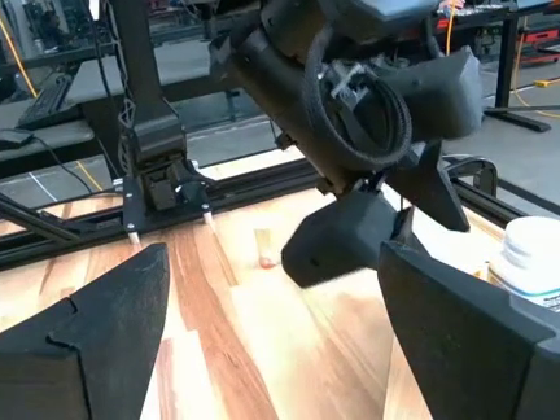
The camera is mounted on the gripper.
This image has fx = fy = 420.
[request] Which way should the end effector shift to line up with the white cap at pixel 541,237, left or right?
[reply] Right.
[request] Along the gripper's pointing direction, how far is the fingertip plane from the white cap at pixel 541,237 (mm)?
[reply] Around 124mm.
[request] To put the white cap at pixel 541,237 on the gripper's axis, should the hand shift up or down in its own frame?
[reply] Down.
